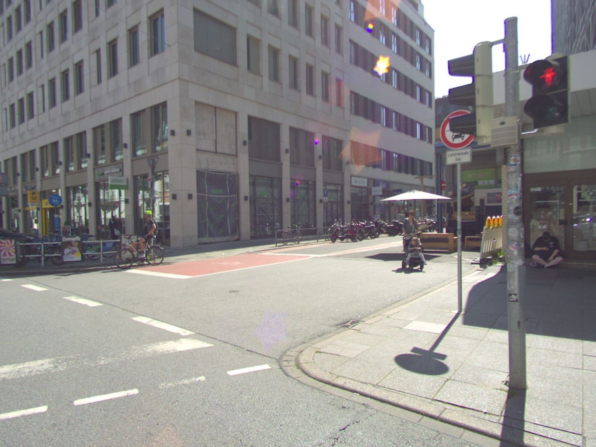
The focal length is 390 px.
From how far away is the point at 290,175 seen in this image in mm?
27774

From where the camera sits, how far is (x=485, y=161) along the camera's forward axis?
22126 mm

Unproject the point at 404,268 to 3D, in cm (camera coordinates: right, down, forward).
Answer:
(308, 128, 1166)

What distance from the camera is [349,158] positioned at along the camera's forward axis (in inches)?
1346

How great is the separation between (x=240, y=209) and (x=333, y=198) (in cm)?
1097

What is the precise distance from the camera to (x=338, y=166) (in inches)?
1314

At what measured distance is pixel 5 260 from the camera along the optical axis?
43.3 feet

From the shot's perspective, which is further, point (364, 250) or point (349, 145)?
point (349, 145)

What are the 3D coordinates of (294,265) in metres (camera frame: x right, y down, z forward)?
(-0.14, 1.34, 12.88)

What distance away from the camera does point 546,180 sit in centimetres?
1154

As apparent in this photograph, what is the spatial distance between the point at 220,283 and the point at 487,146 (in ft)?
52.3

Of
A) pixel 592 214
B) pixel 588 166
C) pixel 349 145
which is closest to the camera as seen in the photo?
pixel 588 166

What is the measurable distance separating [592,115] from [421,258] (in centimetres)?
567

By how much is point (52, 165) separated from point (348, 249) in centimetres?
2630

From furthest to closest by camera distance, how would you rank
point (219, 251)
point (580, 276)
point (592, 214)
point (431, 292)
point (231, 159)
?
point (231, 159)
point (219, 251)
point (592, 214)
point (580, 276)
point (431, 292)

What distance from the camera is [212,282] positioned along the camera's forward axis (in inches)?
382

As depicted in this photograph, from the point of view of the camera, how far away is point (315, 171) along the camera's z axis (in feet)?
99.1

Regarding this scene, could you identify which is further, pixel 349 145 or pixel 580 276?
pixel 349 145

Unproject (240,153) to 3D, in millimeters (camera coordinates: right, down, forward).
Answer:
(-3525, -4123, 23701)

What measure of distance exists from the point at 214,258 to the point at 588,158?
42.4ft

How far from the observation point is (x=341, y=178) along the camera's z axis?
3322 centimetres

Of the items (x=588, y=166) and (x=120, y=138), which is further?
(x=120, y=138)

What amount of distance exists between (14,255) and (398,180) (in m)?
37.8
